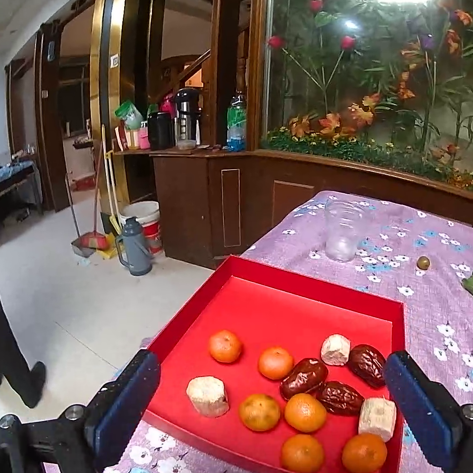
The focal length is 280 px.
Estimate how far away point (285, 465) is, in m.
0.174
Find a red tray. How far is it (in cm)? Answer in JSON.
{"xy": [273, 306], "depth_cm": 34.8}
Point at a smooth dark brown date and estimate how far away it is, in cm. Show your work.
Location: (308, 376)
Edge pixels: (284, 399), (322, 361)
Apparent span = √((322 - 284)² + (399 - 361)²) = 54 px
True span ≈ 4.8 cm
Distance from the camera = focal length × true span / apparent span = 280 × 4.8 / 54 = 24.9 cm
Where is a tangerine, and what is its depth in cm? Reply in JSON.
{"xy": [303, 454], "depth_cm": 17.4}
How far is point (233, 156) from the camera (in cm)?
142.4
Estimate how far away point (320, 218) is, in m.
0.598
